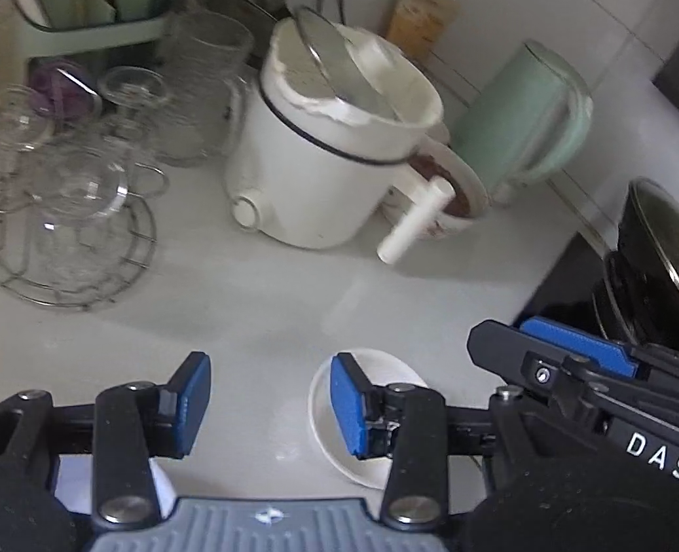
Find the real distance, not the image one, between the point at (464, 120) and the point at (95, 23). Use m. A rough figure will do. -> 0.55
Estimate the distance from the camera to the point at (137, 522). Use m. A rough figure will do. -> 0.06
Which is further into the scene, the point at (133, 41) or the point at (464, 120)? -> point at (464, 120)
Depth-wise, how much farther is the point at (226, 17) than the point at (95, 23)? Use m. A rough figure will do. -> 0.06
What's the depth of the point at (19, 123) in this frame? Use m. A rough figure will do. -> 0.29
Give the depth of the point at (268, 403) relative to the camera. Use m. A rough figure will do. -> 0.39
What is the distance between the point at (137, 522) and the point at (226, 17), measured point to point? Use m. A rough figure will do. -> 0.49
